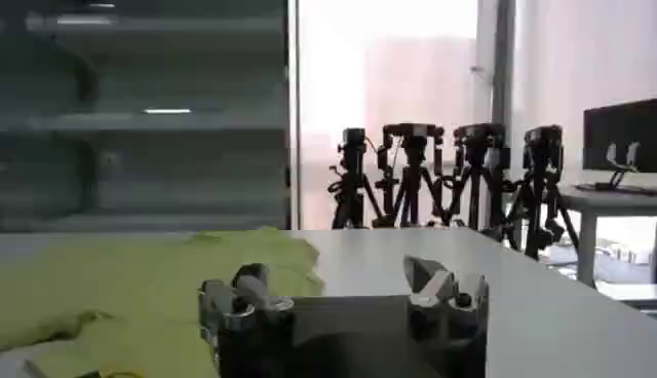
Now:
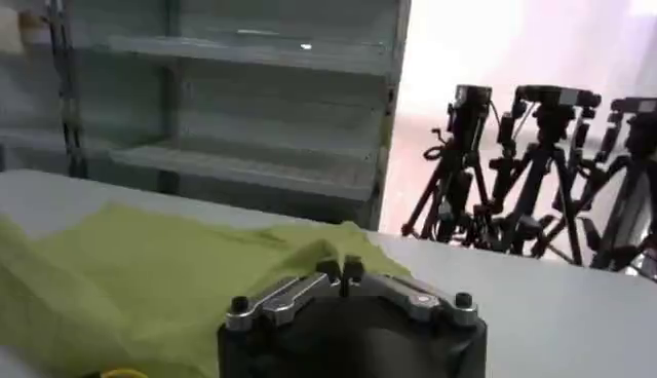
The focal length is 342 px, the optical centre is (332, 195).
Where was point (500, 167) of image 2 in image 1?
[384, 187]
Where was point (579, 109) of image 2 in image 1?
[431, 138]
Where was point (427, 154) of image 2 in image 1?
[331, 188]
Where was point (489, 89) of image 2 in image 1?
[362, 129]
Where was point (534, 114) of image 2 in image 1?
[401, 146]
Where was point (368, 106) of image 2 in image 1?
[275, 156]
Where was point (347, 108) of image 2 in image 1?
[258, 160]
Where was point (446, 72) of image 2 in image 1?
[335, 124]
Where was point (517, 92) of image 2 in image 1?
[384, 130]
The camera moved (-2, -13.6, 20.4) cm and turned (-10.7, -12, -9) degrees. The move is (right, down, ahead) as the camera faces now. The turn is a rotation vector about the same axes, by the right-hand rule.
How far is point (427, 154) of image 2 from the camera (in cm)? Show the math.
Same point in image 1: (331, 188)
Lens distortion: small
Corrected for the turn = (331, 188) rotated by (10.7, 12, 9) degrees = (411, 128)
Disparity in y = 128 - 154 = -26 px
Pixels from centre = 128 - 195 = -67 px
Depth = (focal length × move down - pixels from centre × move ahead) / disparity = (342 × (-13.6) - (-67) × 20.4) / (-26) = (-4651.2 - (-1366.8)) / (-26) = -3284.4 / (-26) = 126.3 cm
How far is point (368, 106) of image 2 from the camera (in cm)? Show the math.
Same point in image 1: (275, 156)
Lens distortion: small
Corrected for the turn = (275, 156) rotated by (10.7, 12, 9) degrees = (358, 87)
Disparity in y = 87 - 106 = -19 px
Pixels from centre = 87 - 195 = -108 px
Depth = (focal length × move down - pixels from centre × move ahead) / disparity = (342 × (-13.6) - (-108) × 20.4) / (-19) = (-4651.2 - (-2203.2)) / (-19) = -2448 / (-19) = 128.8 cm
